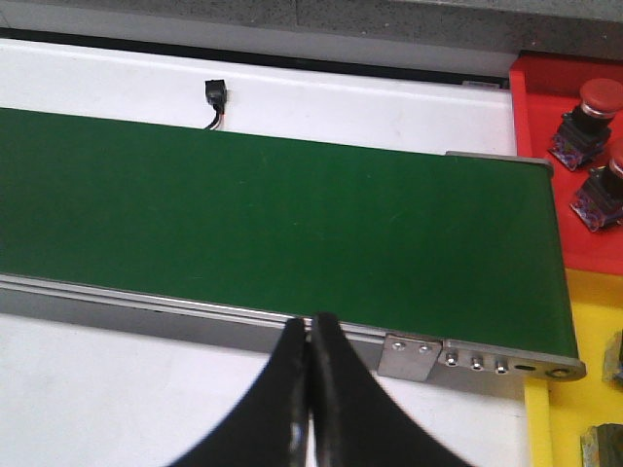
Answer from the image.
Input: In the camera view, does sliding the metal bracket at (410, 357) away from the red button at (602, 92) mean moving it right or left?
Output: Left.
Input: If a spotlight crossed the photo starting at the right edge, would it light the metal bracket after or before lighting the centre?
Output: Before.
Input: Is the right half of the image free of the part of the yellow tray at (563, 409)?
Output: No.
